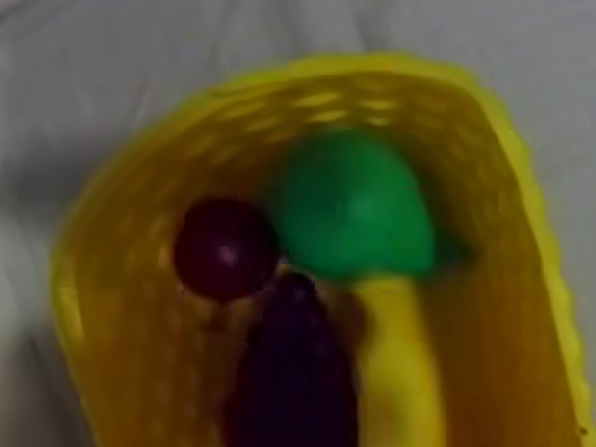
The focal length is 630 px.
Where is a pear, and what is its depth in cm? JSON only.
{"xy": [351, 208], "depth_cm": 24.9}
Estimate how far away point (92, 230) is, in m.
0.25
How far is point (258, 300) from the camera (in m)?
0.30
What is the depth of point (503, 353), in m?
0.27
